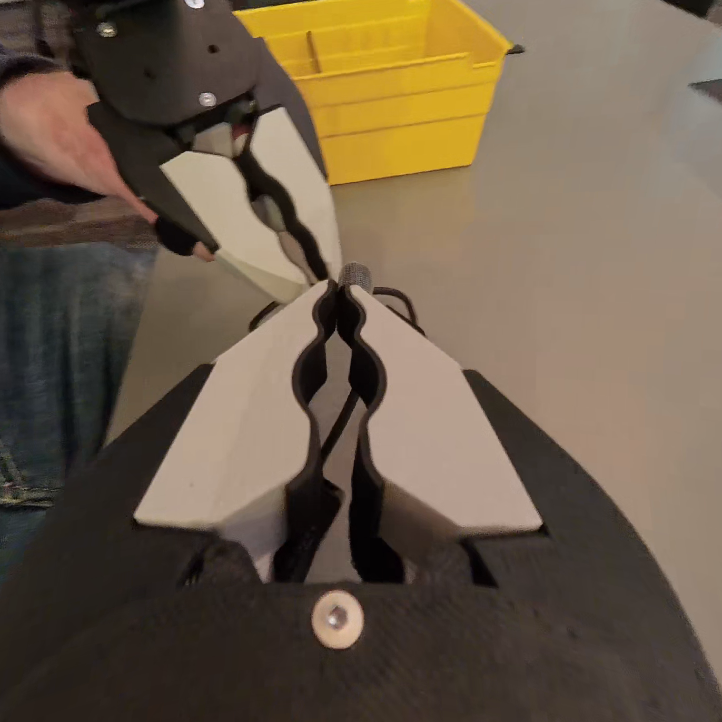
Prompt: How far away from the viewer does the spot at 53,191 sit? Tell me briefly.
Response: From where the picture was taken, the spot at 53,191 is about 23.1 centimeters away.

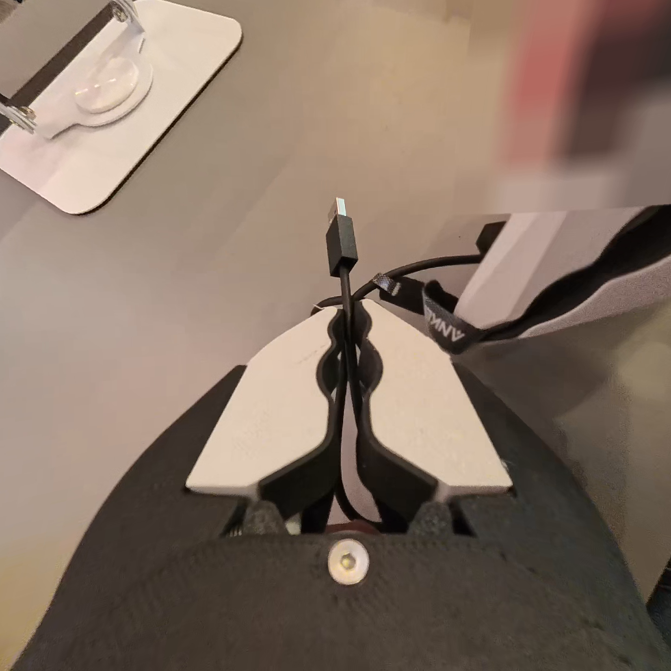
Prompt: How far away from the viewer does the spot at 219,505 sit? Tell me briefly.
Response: From where the picture was taken, the spot at 219,505 is about 6.1 centimeters away.

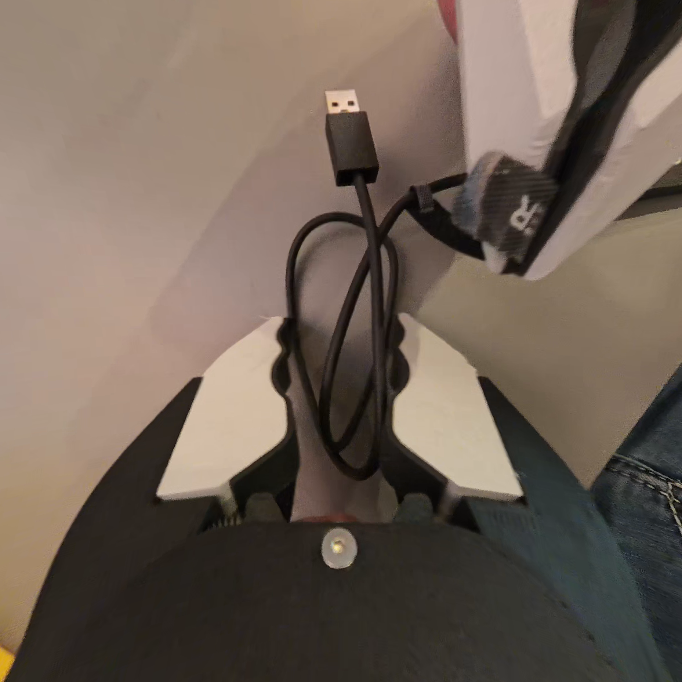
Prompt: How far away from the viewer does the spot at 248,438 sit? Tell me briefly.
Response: From where the picture was taken, the spot at 248,438 is about 7.2 centimeters away.

